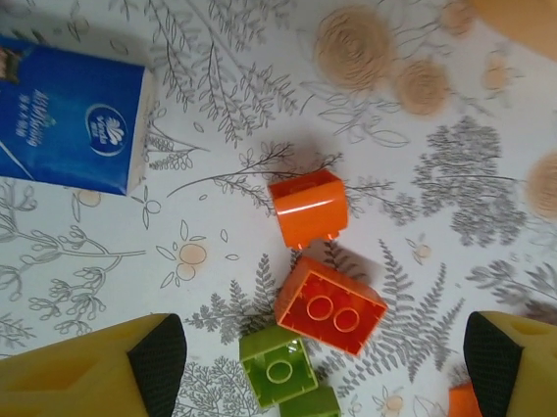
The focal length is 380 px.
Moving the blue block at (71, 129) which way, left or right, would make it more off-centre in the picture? left
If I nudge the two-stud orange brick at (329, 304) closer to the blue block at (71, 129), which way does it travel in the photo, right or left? left
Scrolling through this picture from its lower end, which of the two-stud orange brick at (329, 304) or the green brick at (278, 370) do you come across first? the green brick
